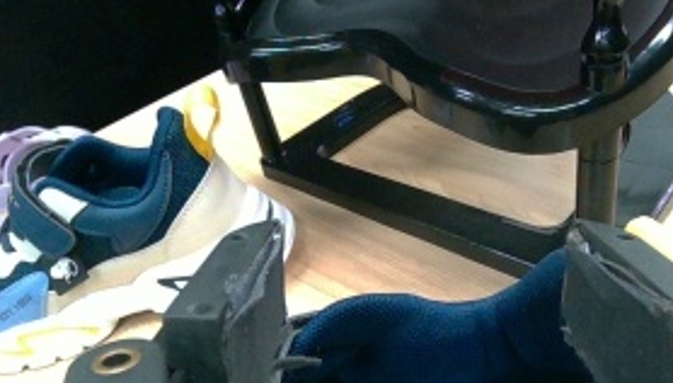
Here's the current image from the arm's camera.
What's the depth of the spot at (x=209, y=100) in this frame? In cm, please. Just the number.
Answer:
27.0
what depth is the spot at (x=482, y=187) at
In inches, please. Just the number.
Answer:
13.2
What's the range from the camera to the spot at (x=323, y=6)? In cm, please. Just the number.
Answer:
33.0
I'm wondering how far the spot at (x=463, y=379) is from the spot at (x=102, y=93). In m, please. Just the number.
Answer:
1.194
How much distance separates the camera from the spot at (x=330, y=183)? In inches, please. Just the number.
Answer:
14.2
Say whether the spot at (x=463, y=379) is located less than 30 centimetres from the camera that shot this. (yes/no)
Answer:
Yes.
